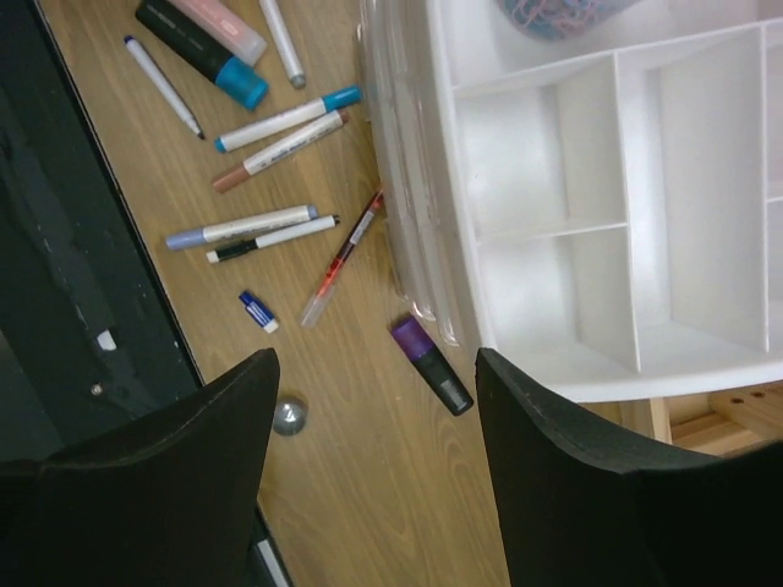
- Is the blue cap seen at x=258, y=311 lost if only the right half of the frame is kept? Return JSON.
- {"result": "yes"}
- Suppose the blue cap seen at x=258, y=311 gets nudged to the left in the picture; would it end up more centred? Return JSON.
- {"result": "no"}
